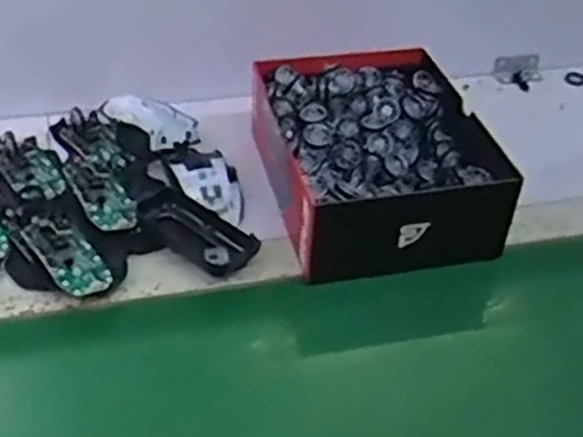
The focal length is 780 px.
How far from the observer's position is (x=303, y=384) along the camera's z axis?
0.638 meters

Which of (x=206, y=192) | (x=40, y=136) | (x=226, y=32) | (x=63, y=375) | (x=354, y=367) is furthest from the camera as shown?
(x=226, y=32)

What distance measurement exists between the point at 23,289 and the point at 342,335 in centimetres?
26.8

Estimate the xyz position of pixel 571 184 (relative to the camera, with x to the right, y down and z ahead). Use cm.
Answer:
(35.5, -4.3, 99.3)

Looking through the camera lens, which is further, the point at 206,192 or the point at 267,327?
the point at 206,192

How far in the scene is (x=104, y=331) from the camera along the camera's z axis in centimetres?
61.1

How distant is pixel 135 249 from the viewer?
0.675m

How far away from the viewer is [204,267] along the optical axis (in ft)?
2.185

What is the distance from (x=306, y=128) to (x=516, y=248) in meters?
0.217

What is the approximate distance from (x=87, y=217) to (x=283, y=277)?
180 millimetres

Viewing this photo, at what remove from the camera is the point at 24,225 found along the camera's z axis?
66.9 centimetres

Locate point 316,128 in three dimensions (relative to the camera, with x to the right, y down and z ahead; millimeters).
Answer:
(24, -84, 725)

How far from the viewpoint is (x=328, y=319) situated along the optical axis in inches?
25.65

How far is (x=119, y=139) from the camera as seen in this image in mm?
786

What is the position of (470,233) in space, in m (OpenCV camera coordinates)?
(0.151, 0.013, 0.661)

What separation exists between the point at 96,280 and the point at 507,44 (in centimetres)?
67.6

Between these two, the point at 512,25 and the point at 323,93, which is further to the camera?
the point at 512,25

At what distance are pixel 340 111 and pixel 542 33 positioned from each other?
40.1 centimetres

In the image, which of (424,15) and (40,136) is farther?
(424,15)

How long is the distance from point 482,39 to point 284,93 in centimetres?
41.8

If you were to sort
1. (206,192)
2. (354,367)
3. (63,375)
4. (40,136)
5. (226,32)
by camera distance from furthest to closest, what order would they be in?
(226,32)
(40,136)
(206,192)
(354,367)
(63,375)

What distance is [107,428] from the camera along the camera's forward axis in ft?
1.916

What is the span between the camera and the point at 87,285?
626mm
